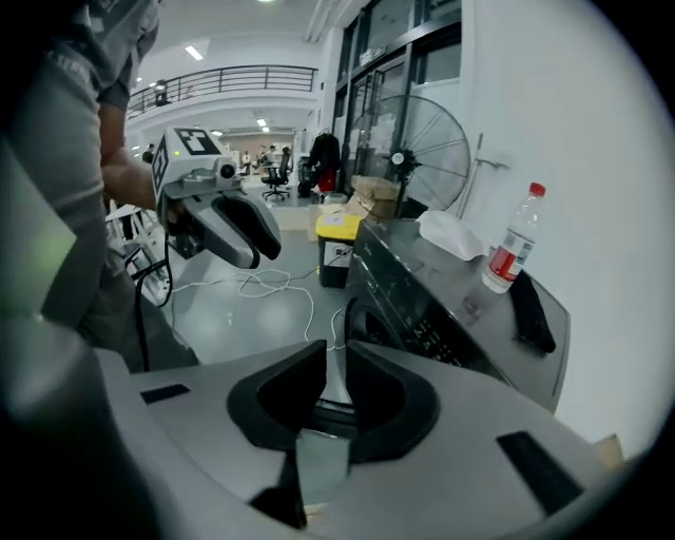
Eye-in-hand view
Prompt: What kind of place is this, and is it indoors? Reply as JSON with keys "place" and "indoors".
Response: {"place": "open workspace with an upper railing", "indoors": true}

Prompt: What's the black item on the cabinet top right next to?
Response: It's next to the clear plastic bottle with the red cap.

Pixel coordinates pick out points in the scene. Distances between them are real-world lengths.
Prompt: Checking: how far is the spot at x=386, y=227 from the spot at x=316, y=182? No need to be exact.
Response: 3.4 metres

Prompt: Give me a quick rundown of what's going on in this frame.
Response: A fisheye view looks out over a gripper's dark jaws in a bright indoor workspace. On the left a person in grey holds a similar gripper device with black-and-white markers on it. On the right there's a dark cabinet with a few items on top, and a big fan and people stand further back.

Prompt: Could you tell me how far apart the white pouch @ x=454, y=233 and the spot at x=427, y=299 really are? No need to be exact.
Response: 0.2 metres

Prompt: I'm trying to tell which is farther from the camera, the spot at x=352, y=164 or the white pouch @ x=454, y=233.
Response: the spot at x=352, y=164

